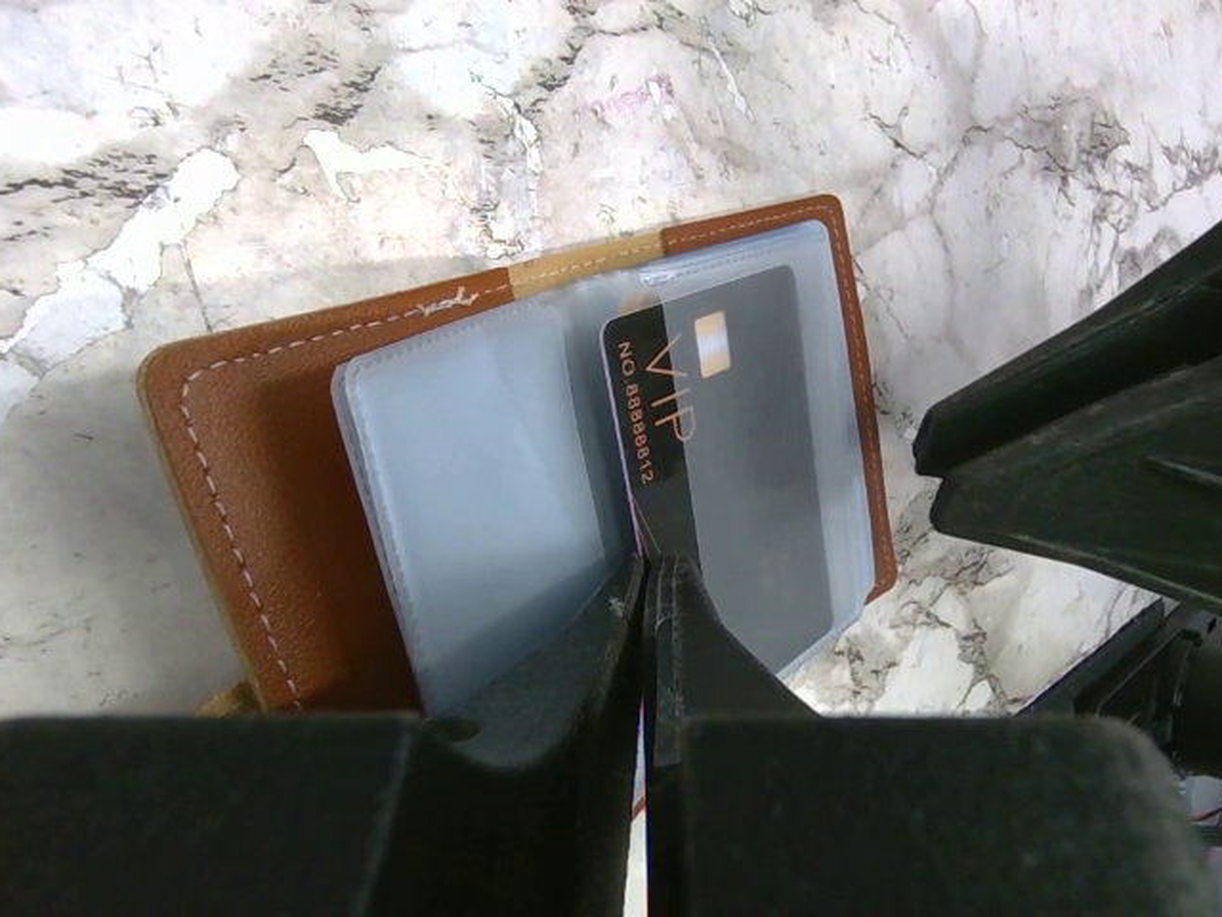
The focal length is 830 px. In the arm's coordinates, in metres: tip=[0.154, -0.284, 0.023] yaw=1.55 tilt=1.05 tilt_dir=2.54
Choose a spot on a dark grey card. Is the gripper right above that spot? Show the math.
Dark grey card: at (739, 480)
Spot straight below the gripper: (592, 560)
Offset right in the image ≈ 0.023 m
Offset up in the image ≈ 0.015 m
Image right, in the arm's axes = (cos(yaw), sin(yaw)) = (cos(1.55), sin(1.55)) = (0.021, 1.000)
Image up, in the arm's axes = (-sin(yaw), cos(yaw)) = (-1.000, 0.021)
Move = offset right · image right + offset up · image up = 0.023 · (0.021, 1.000) + 0.015 · (-1.000, 0.021) = (-0.015, 0.023) m
Goal = tip + move = (0.154, -0.284) + (-0.015, 0.023) = (0.139, -0.261) m
Distance to move = √((-0.015)² + 0.023²) = 0.027 m
Lined up (within 0.02 m)? 0.027 ≥ 0.02, so no
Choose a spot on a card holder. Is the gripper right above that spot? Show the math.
Card holder: at (254, 480)
Spot straight below the gripper: (592, 560)
Offset right in the image ≈ -0.063 m
Offset up in the image ≈ 0.020 m
Image right, in the arm's axes = (cos(yaw), sin(yaw)) = (cos(1.55), sin(1.55)) = (0.021, 1.000)
Image up, in the arm's axes = (-sin(yaw), cos(yaw)) = (-1.000, 0.021)
Move = offset right · image right + offset up · image up = -0.063 · (0.021, 1.000) + 0.020 · (-1.000, 0.021) = (-0.021, -0.063) m
Goal = tip + move = (0.154, -0.284) + (-0.021, -0.063) = (0.133, -0.347) m
Distance to move = √((-0.021)² + (-0.063)²) = 0.066 m
Lined up (within 0.02 m)? 0.066 ≥ 0.02, so no
